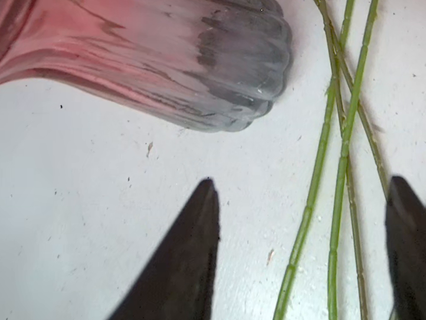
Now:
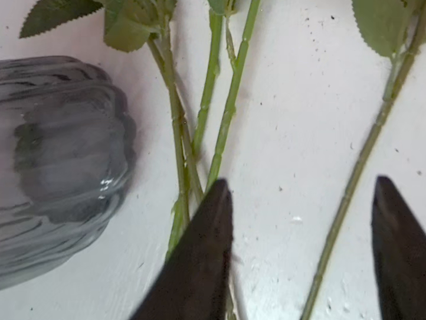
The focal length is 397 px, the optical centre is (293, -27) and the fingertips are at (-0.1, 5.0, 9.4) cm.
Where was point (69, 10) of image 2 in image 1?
out of view
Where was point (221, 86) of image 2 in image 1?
[361, 2]
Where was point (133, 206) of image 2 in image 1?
[290, 97]
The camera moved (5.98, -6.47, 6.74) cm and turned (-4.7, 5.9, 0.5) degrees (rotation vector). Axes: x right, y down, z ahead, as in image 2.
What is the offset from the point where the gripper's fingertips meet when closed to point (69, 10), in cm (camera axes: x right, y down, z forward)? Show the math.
Match in image 1: out of view, so can't triangulate
Depth by eye ≈ 23.0 cm
Right of the camera ≈ -12.9 cm
Down from the camera ≈ 2.0 cm
Offset = (right, down, depth) − fingertips = (-12.9, 2.0, 23.0) − (-0.1, 5.0, 9.4) = (-12.8, -3.0, 13.6) cm
Is that point where the fingertips would close? no
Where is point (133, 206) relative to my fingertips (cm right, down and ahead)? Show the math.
Match in image 1: (290, 97)
Lens distortion: small
Corrected for the turn = (290, 97) rotated by (4.7, -5.9, -0.5) degrees = (250, 63)
Disparity in y = 63 − 206 = -143 px
Pixels from centre = 63 − (-27) = 90 px
Depth = (focal length × move down − pixels from centre × move ahead) / disparity = (397 × (-6.47) − 90 × 6.74) / (-143) = (-2568.59 − 606.6) / (-143) = -3175.19 / (-143) = 22.2 cm
Right of the camera ≈ -9.0 cm
Down from the camera ≈ 12.2 cm
Offset = (right, down, depth) − fingertips = (-9.0, 12.2, 22.2) − (-0.1, 5.0, 9.4) = (-8.9, 7.2, 12.8) cm
Is that point where the fingertips would close? no
